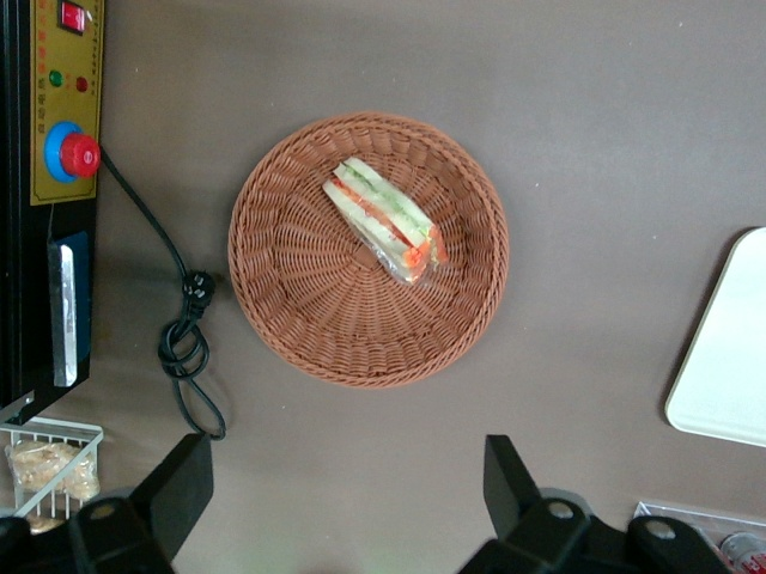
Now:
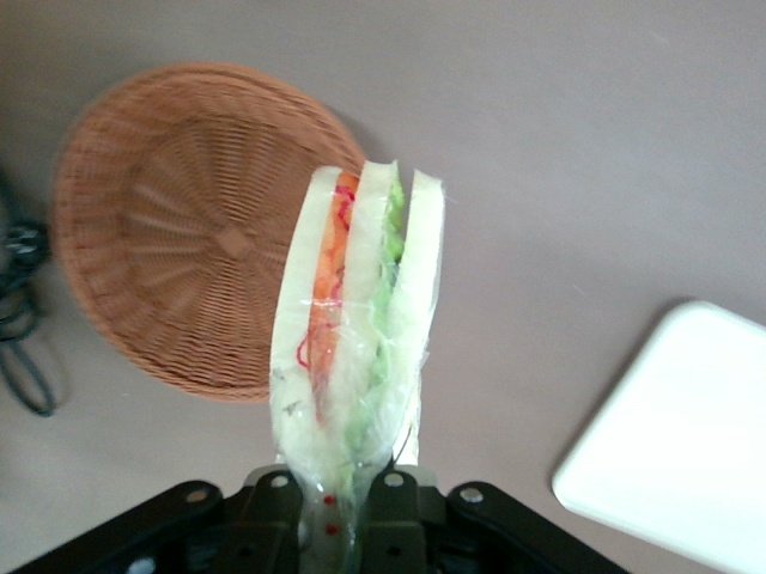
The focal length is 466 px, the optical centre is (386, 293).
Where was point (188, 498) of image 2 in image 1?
on the gripper
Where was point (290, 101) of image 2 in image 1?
[411, 129]
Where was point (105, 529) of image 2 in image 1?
on the gripper
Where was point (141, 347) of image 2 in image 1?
[306, 355]
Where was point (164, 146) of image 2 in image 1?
[303, 188]
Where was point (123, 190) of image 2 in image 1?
[273, 230]
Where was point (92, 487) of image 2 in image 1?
[262, 498]
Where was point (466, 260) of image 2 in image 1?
[557, 231]
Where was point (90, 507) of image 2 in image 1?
[262, 517]
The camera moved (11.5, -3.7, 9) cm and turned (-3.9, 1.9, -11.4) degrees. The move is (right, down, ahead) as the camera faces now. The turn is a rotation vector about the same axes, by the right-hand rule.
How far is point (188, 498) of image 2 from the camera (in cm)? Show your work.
Match in image 1: it moves with the camera, so can't triangulate
Depth ~ 10.6 cm
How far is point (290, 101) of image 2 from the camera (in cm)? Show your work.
Match in image 1: (411, 129)
Lens distortion: small
Without the rotation = (411, 129) rotated by (3.9, -1.9, 11.4) degrees = (432, 100)
Disparity in x = 432 - 290 = 142 px
Pixels from centre = 432 - 386 = 46 px
Depth = (focal length * move right - pixels from centre * move ahead) / disparity = (466 * 11.5 - 46 * 9) / 142 = (5359 - 414) / 142 = 4945 / 142 = 34.8 cm
